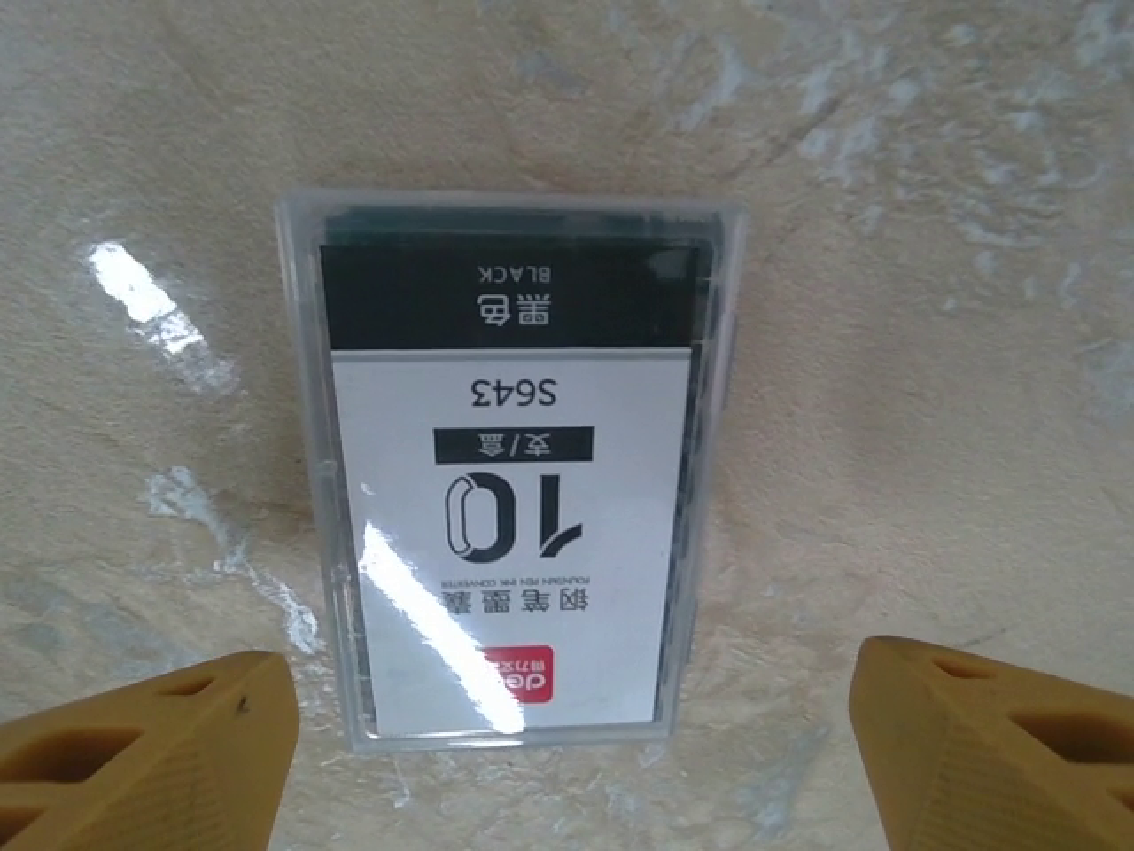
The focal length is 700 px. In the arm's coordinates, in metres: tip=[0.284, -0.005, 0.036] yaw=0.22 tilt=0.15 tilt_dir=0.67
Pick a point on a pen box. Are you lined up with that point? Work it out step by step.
Pen box: at (514, 468)
Going straight down, the gripper lands at: (563, 622)
Gap right in the picture ~ -0.007 m
Gap up in the picture ~ 0.027 m
Picture right, in the arm's axes = (cos(yaw), sin(yaw)) = (cos(0.22), sin(0.22)) = (0.976, 0.218)
Picture up, in the arm's axes = (-sin(yaw), cos(yaw)) = (-0.218, 0.976)
Move = gap right * picture right + gap up * picture up = -0.007 * (0.976, 0.218) + 0.027 * (-0.218, 0.976) = (-0.013, 0.025) m
New position = tip + move = (0.284, -0.005) + (-0.013, 0.025) = (0.271, 0.020) m
Distance to move = sqrt((-0.013)**2 + 0.025**2) = 0.028 m
Lined up (within 0.02 m)? 0.028 >= 0.02, so no
